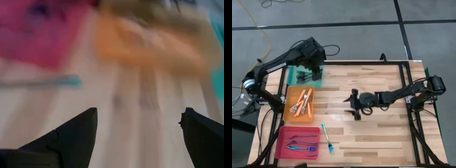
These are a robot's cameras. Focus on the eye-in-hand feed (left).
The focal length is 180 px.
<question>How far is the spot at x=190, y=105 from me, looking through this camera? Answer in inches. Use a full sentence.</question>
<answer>In this image, the depth of the spot at x=190, y=105 is roughly 12.4 in.</answer>
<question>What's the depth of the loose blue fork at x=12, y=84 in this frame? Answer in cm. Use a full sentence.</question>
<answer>The estimated depth of the loose blue fork at x=12, y=84 from the camera is 28.2 cm.</answer>
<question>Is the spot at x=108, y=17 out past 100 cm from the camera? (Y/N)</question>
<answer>N</answer>
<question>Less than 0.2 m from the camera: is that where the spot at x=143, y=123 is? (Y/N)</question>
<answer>N</answer>
